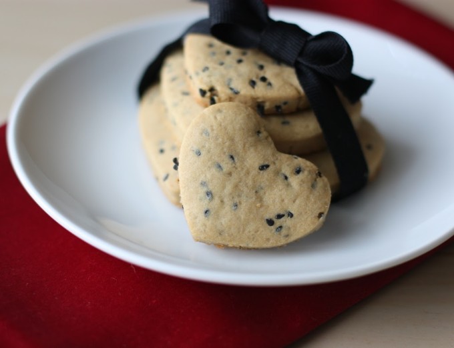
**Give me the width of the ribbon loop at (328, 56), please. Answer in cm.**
1.7 cm

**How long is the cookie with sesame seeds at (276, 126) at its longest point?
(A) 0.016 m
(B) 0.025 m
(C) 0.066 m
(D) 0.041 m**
C

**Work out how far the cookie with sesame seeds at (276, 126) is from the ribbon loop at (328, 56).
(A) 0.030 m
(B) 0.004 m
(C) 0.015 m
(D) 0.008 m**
A

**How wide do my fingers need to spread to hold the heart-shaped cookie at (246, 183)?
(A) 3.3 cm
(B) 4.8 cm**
B

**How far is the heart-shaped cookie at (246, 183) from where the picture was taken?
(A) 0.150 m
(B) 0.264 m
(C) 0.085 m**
B

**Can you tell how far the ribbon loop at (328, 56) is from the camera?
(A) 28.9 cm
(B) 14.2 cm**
A

